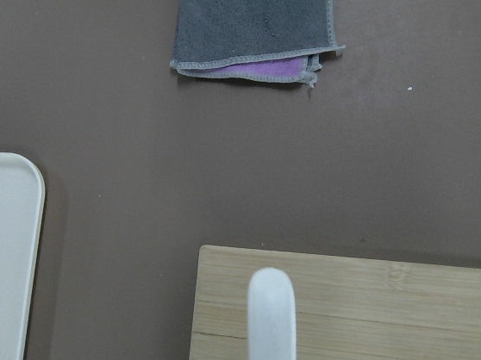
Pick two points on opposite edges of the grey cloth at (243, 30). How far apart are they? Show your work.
Real span ≈ 12.8 cm
Edges: (177, 30), (333, 30)
Span in the image = 333 − 177 = 156 px
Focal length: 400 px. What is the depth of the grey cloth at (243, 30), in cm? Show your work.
Distance from the camera = focal length × real span ÷ span in the image = 400 × 12.8 ÷ 156 = 32.8 cm
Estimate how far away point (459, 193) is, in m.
0.29
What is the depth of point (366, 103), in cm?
31.3
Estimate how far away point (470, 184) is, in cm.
29.4
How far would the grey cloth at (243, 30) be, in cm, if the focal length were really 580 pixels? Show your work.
Distance from the camera = focal length × real span ÷ span in the image = 580 × 12.8 ÷ 156 = 47.6 cm
